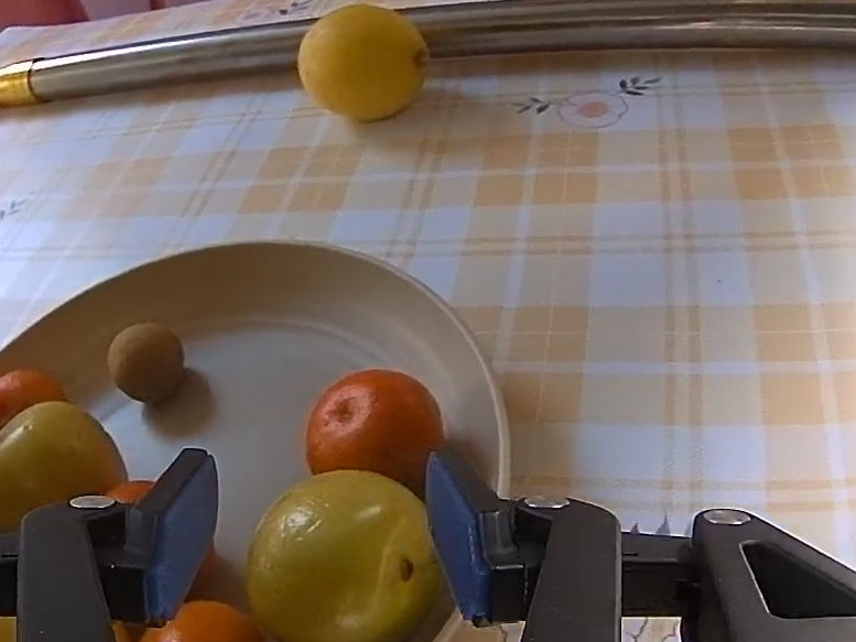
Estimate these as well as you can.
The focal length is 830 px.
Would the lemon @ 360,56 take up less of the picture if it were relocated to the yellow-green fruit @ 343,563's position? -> no
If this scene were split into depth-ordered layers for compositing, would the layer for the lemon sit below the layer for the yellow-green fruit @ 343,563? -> yes
